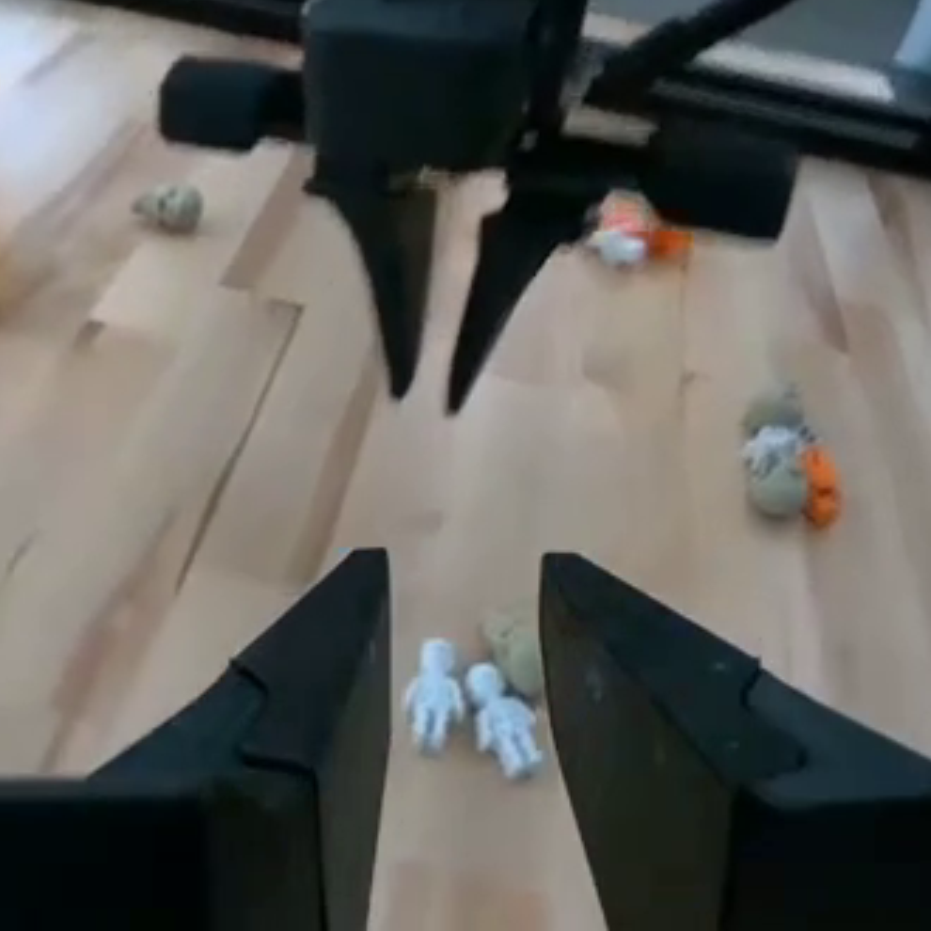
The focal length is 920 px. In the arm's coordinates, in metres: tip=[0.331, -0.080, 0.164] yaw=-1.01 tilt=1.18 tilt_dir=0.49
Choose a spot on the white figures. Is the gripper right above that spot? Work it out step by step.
White figures: at (500, 723)
Going straight down, the gripper lands: below the picture
Gap right in the picture ~ 0.051 m
Gap up in the picture ~ 0.075 m
Picture right, in the arm's axes = (cos(yaw), sin(yaw)) = (cos(-1.01), sin(-1.01)) = (0.532, -0.847)
Picture up, in the arm's axes = (-sin(yaw), cos(yaw)) = (0.847, 0.532)
Move = gap right * picture right + gap up * picture up = 0.051 * (0.532, -0.847) + 0.075 * (0.847, 0.532) = (0.091, -0.003) m
Goal = tip + move = (0.331, -0.080) + (0.091, -0.003) = (0.422, -0.083) m
Distance to move = sqrt(0.091**2 + (-0.003)**2) = 0.091 m
Lined up (within 0.02 m)? 0.091 >= 0.02, so no
